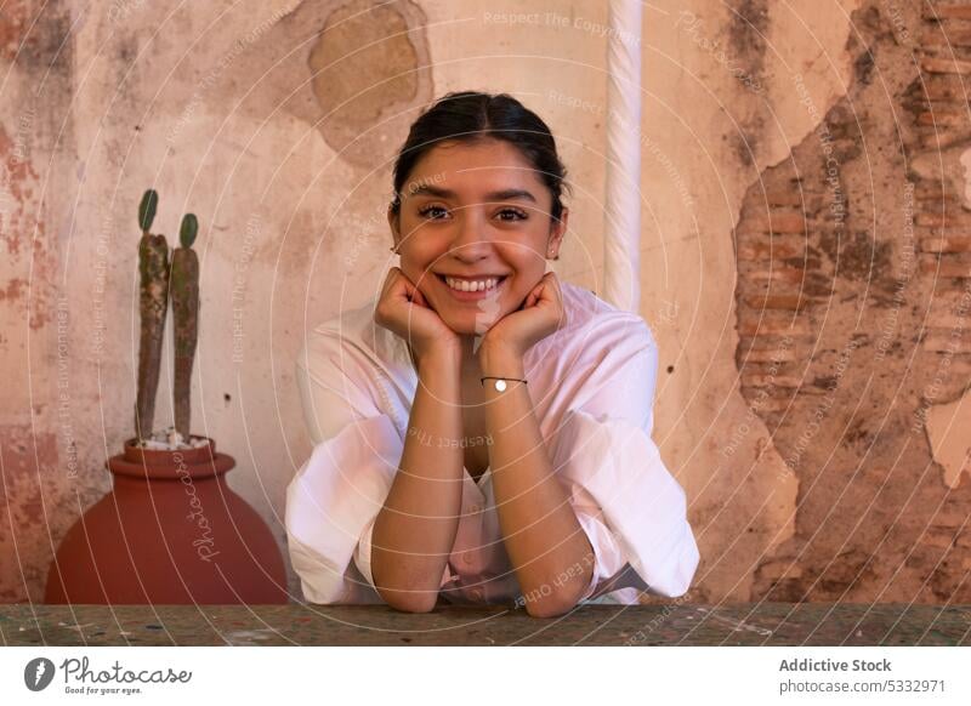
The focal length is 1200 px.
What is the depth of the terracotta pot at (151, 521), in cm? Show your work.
Edge pixels: (47, 574), (287, 574)
Physical span ≈ 28.2 cm
Span in pixels = 287 − 47 = 240 px
Depth = focal length × physical span / span in pixels = 1200 × 28.2 / 240 = 141.0 cm
